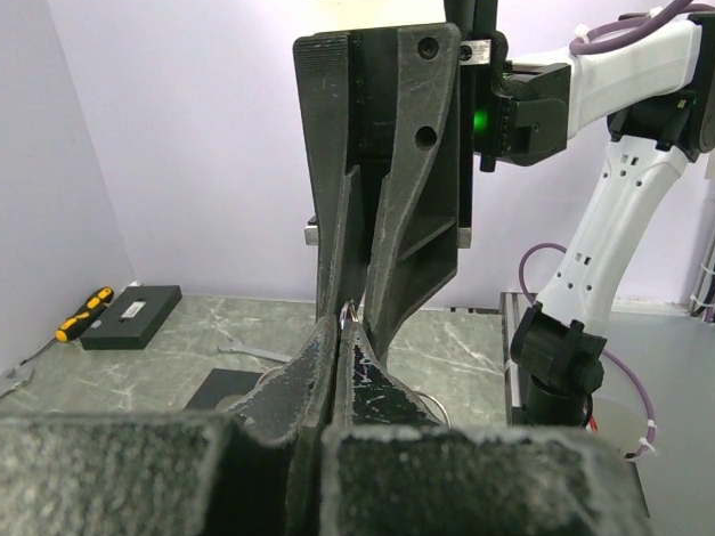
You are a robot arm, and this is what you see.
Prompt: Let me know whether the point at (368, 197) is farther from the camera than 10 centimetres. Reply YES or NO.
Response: YES.

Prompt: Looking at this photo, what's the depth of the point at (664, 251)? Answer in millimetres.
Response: The point at (664, 251) sits about 738 millimetres away.

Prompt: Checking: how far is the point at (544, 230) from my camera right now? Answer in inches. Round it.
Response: I'd estimate 30 inches.

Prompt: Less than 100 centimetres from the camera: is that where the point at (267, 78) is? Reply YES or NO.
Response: YES.

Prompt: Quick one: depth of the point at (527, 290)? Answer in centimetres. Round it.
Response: I'd say 80 centimetres.

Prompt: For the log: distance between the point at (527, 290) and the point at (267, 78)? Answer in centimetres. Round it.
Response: Looks like 53 centimetres.

